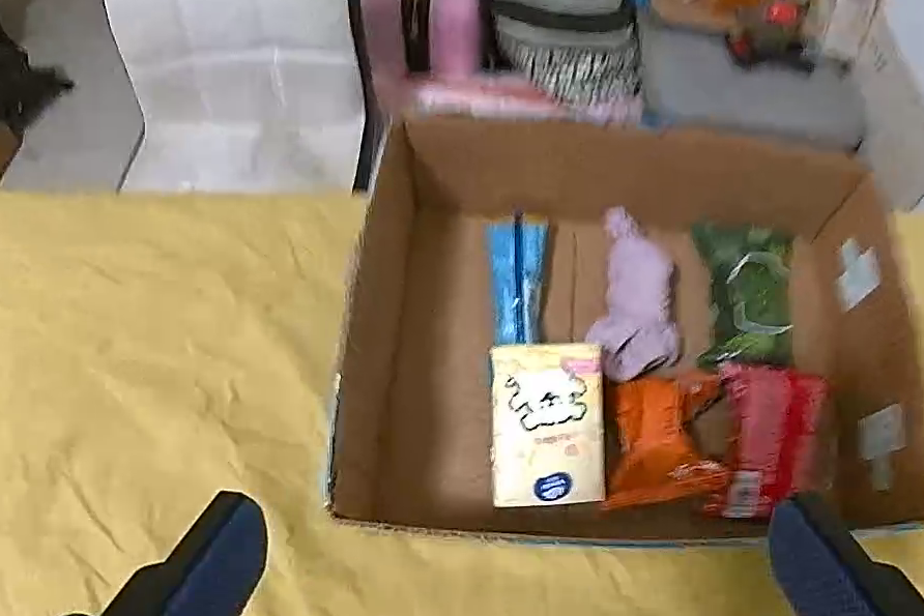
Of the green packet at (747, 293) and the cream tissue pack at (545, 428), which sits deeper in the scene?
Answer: The green packet
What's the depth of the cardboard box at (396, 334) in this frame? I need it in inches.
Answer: About 16.2in
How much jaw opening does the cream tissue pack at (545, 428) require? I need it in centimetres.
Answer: About 6.3cm
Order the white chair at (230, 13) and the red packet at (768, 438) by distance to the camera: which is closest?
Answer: The red packet
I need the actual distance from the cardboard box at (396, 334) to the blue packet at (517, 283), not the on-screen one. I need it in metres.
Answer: About 0.086m
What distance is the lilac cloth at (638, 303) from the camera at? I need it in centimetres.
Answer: About 40.2cm
